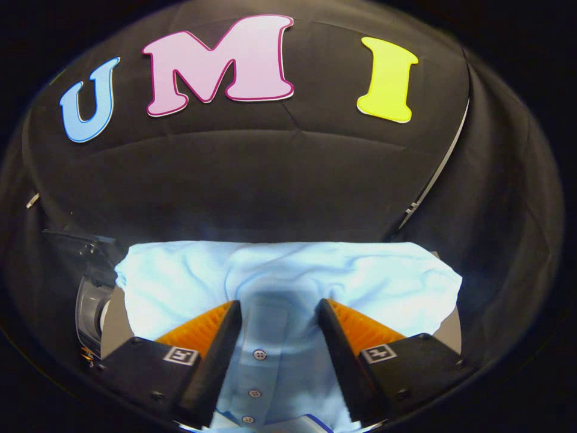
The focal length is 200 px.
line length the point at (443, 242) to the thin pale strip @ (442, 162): 30.8cm.
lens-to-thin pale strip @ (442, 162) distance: 47.8cm.
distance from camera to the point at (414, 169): 50.0cm.
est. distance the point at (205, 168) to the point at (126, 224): 47.1cm.
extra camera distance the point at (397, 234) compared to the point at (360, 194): 18.7cm.
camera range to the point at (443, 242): 52.2cm.
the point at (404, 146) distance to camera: 44.2cm.
